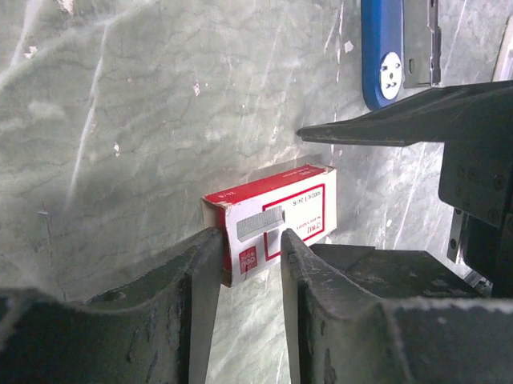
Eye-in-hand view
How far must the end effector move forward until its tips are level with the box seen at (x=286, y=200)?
0.019m.
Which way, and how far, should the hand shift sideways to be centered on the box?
Right: 0.017m.
